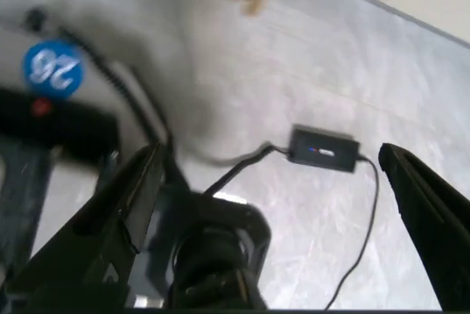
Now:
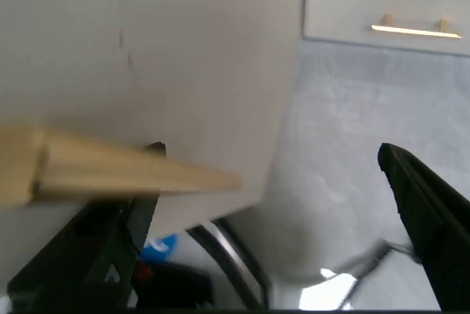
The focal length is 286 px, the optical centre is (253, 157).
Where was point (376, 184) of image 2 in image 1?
[271, 96]
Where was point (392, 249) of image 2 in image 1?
[274, 149]
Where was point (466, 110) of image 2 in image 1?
[350, 44]
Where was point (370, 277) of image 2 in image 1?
[254, 171]
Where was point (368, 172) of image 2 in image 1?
[266, 86]
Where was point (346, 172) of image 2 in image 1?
[247, 81]
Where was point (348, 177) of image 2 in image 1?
[249, 86]
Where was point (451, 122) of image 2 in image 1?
[337, 52]
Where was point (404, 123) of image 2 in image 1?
[302, 45]
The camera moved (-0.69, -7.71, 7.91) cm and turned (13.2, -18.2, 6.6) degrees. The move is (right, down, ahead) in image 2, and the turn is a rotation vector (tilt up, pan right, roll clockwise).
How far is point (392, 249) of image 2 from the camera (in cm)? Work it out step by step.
In image 1: (274, 149)
Lens distortion: small
Corrected for the turn = (274, 149) rotated by (-13.2, 18.2, -6.6) degrees = (375, 210)
Shift in y = 210 - 249 = -39 px
Pixels from centre = 210 - 157 = 53 px
Depth = (focal length * move down - pixels from centre * move ahead) / shift = (286 * (-7.71) - 53 * 7.91) / (-39) = (-2205.06 - 419.23) / (-39) = -2624.29 / (-39) = 67.3 cm
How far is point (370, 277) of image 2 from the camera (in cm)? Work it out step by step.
In image 1: (254, 171)
Lens distortion: small
Corrected for the turn = (254, 171) rotated by (-13.2, 18.2, -6.6) degrees = (356, 236)
Shift in y = 236 - 277 = -41 px
Pixels from centre = 236 - 157 = 79 px
Depth = (focal length * move down - pixels from centre * move ahead) / shift = (286 * (-7.71) - 79 * 7.91) / (-41) = (-2205.06 - 624.89) / (-41) = -2829.95 / (-41) = 69.0 cm
